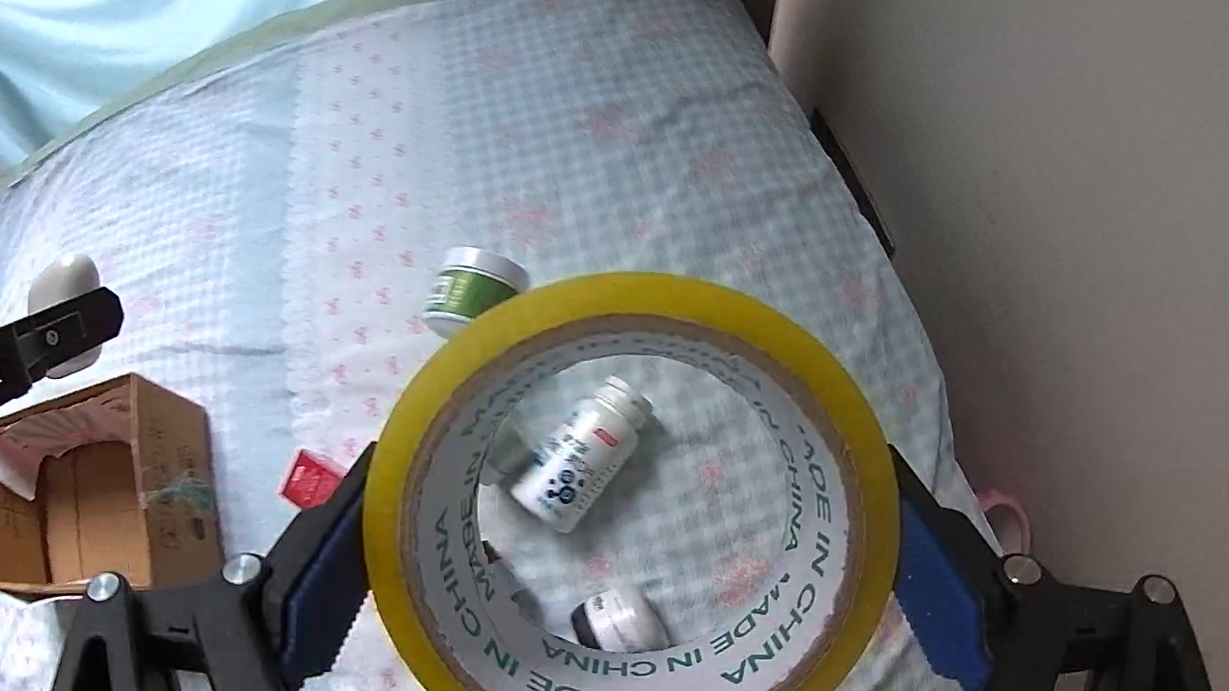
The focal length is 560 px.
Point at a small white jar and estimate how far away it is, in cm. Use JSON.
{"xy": [588, 448], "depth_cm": 35.2}
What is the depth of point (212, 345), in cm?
41.5
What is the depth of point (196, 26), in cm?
71.6
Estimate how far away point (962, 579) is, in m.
0.067
